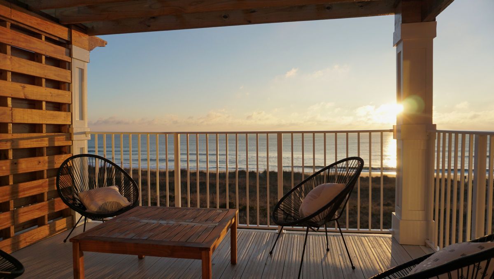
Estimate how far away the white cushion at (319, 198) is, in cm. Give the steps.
Opposite edges: (301, 215), (344, 183)
Real size ≈ 41.7 cm
Size in pixels = √((344 - 301)² + (215 - 183)²) = 54 px
Focal length ≈ 290 px
Distance from the camera = focal length × real size / size in pixels = 290 × 41.7 / 54 = 223.9 cm
